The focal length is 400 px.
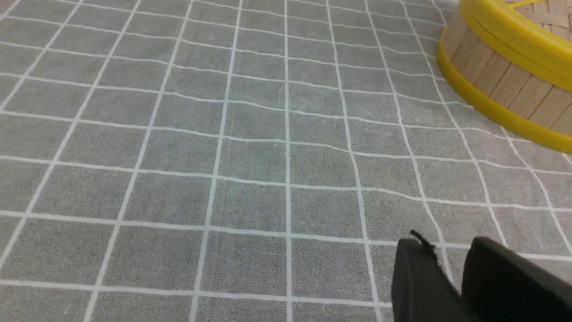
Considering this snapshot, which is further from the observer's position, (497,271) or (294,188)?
(294,188)

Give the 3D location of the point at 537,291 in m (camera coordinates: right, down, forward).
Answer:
(0.055, 0.028, 0.089)

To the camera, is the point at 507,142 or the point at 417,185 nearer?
the point at 417,185

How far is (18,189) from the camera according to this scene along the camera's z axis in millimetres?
220

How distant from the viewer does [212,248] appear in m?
0.218

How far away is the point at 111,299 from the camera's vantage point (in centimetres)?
19.0

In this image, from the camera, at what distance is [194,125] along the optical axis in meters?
0.281

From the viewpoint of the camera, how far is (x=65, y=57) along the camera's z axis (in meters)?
0.306

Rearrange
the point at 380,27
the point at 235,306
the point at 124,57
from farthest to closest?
1. the point at 380,27
2. the point at 124,57
3. the point at 235,306

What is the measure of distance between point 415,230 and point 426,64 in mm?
216

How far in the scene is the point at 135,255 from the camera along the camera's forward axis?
207 millimetres

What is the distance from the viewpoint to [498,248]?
0.347 ft

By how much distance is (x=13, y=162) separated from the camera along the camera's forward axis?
0.231 metres

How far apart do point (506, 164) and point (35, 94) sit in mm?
349

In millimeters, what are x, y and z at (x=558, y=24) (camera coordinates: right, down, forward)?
(236, -123, 352)

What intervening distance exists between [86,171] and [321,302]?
6.03 inches

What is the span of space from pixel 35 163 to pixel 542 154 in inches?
14.79

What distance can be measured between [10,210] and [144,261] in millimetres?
76

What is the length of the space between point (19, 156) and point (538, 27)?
37.6cm

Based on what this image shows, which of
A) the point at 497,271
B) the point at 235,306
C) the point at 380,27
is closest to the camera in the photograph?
the point at 497,271

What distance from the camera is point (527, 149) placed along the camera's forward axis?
34.2 centimetres

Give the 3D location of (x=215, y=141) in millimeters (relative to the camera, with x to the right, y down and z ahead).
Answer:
(-49, -16, 274)

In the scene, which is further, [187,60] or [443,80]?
[443,80]
